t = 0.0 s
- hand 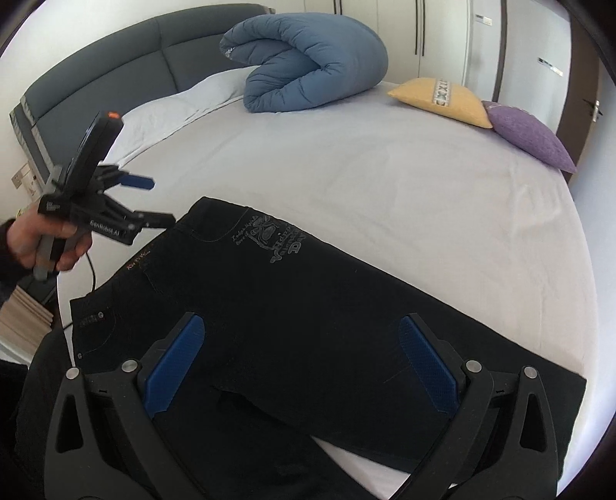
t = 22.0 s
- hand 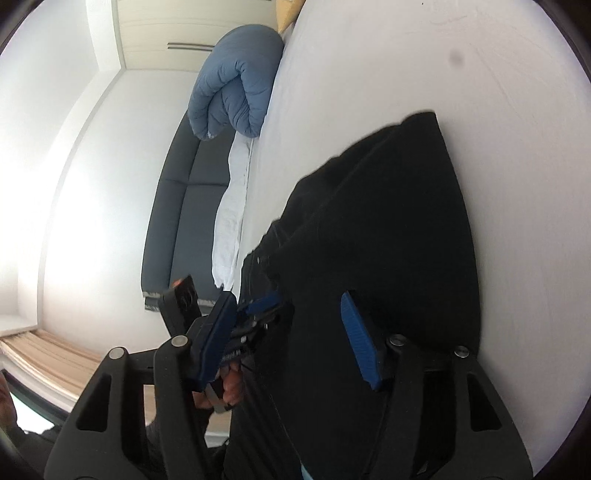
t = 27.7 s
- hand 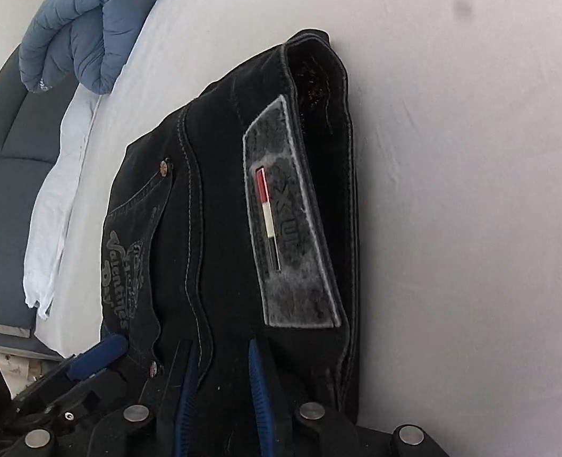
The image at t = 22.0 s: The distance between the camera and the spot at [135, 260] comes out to sixty-five inches.
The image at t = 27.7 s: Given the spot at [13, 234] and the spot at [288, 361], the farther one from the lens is the spot at [13, 234].
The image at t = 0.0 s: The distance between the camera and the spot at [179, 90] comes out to thirty-eight inches.
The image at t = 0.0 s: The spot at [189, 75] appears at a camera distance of thirty-eight inches.
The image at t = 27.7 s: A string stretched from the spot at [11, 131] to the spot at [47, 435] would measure eighty-one inches.
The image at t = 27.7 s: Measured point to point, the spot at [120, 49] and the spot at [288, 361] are forty-four inches apart.
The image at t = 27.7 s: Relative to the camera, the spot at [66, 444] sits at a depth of two inches.
